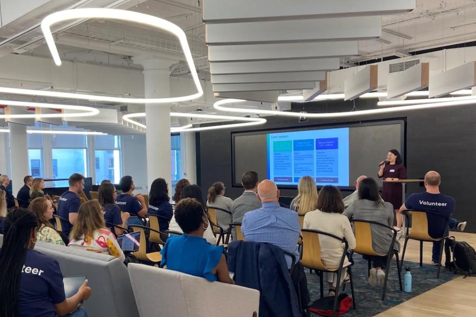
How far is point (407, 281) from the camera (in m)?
5.059
